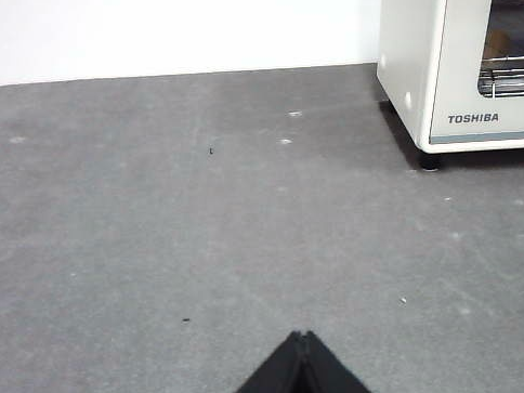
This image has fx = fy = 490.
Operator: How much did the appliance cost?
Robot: I can't tell its price from the photo.
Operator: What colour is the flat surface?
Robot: Grey
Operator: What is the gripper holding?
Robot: The gripper isn't holding anything.
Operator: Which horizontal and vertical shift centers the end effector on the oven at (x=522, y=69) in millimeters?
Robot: Needs 166 millimetres to the right and 67 millimetres up to point at the oven at (x=522, y=69).
